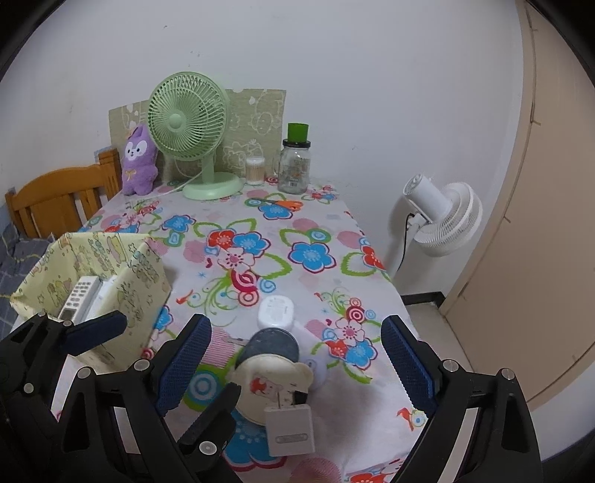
Depth-wise, of the round cream case at (271, 386) and the white fan at (442, 219), the nearer is the round cream case.
Depth-wise, of the dark lid at (273, 344) and the white plug adapter at (289, 427), the nearer is the white plug adapter.
Depth-wise, of the floral table at (305, 223) and the white puck at (275, 311), the nearer is the white puck.
Depth-wise, of pixel (126, 268) and pixel (160, 198), the nearer is pixel (126, 268).
Depth-wise, of pixel (370, 293) and pixel (248, 83), the nearer is pixel (370, 293).
Depth-wise, of pixel (253, 297) and pixel (274, 193), the nearer is pixel (253, 297).
Pixel (180, 314) lies at roughly twenty-seven centimetres from the camera.
The vector from the dark lid at (273, 344) to the white fan at (442, 219) has a length of sixty-six centimetres.
